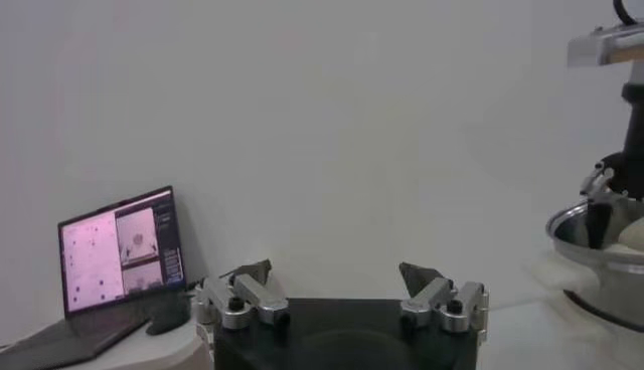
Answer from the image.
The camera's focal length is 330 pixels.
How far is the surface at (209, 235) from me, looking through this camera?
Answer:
Estimated at 78.4 cm.
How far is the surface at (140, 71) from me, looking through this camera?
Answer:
Estimated at 78.4 cm.
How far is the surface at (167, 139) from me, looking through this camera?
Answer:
Estimated at 78.6 cm.
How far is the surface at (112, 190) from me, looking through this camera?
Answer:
Estimated at 83.0 cm.
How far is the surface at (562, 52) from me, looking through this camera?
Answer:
Estimated at 60.1 cm.
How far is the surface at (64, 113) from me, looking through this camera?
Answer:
Estimated at 83.7 cm.
